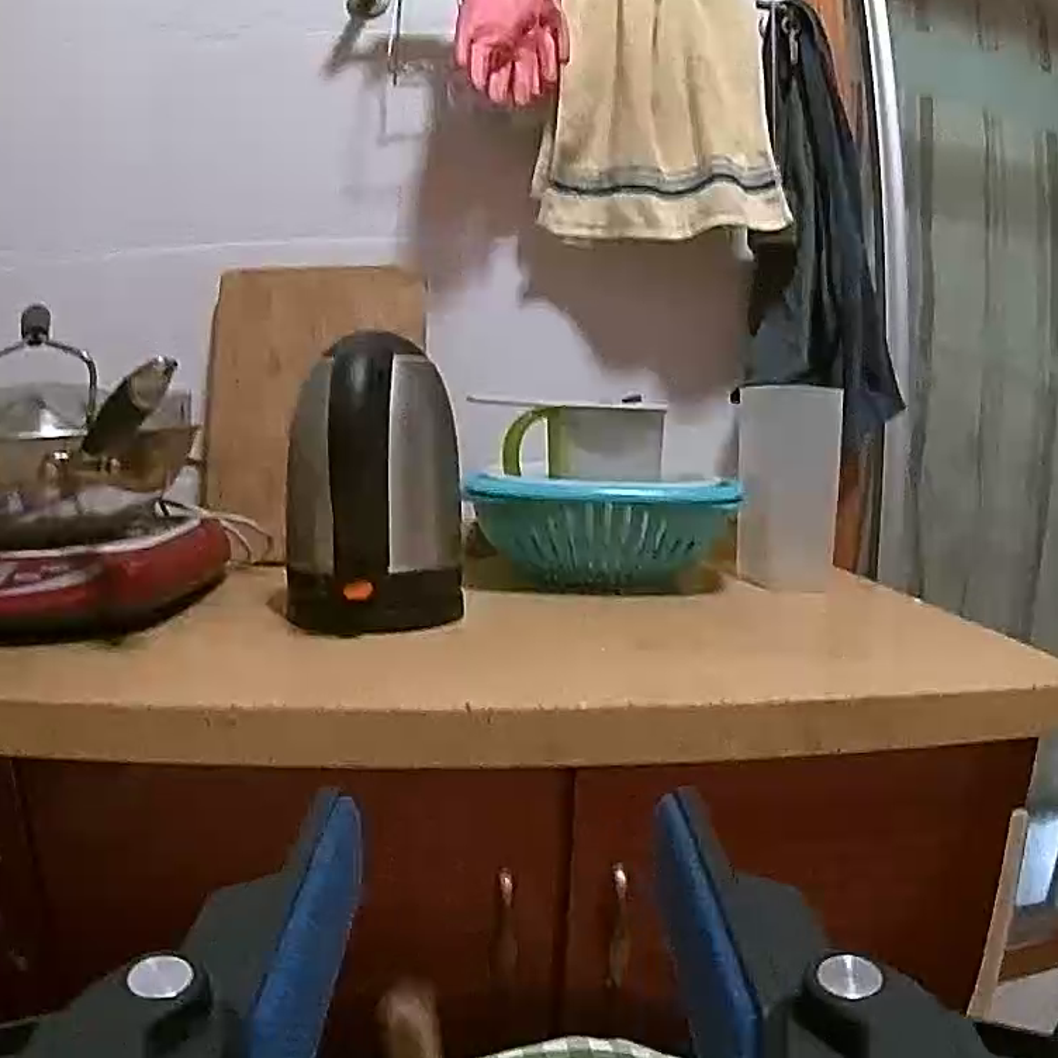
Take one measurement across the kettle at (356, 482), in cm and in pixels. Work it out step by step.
Physical span ≈ 14.0 cm
Edge pixels: (288, 484), (459, 479)
Span in the image = sqrt((459 - 288)^2 + (484 - 479)^2) = 171 px
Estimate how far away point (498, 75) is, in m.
0.850
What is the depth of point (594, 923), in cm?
55.9
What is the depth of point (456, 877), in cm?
54.3
